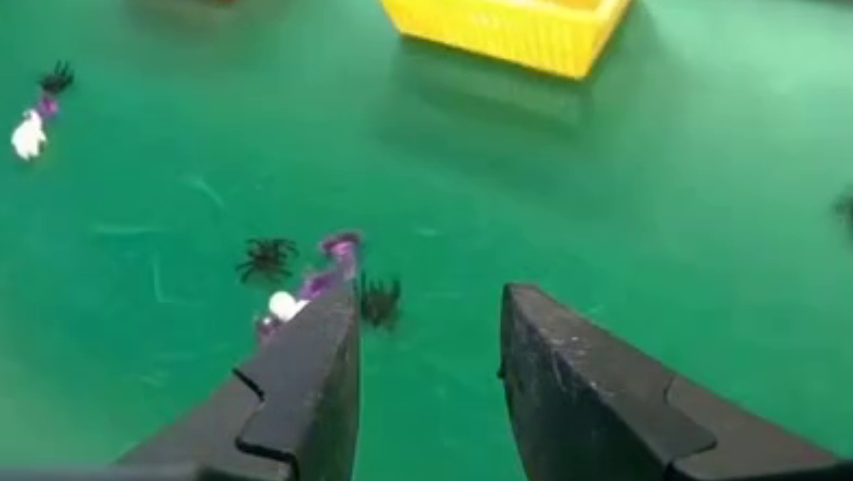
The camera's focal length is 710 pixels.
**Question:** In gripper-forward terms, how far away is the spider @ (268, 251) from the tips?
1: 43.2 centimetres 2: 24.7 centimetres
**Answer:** 2

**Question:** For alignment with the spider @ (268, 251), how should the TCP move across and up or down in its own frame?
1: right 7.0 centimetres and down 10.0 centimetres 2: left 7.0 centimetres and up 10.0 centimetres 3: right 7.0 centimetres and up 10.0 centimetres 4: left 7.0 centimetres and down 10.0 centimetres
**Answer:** 4

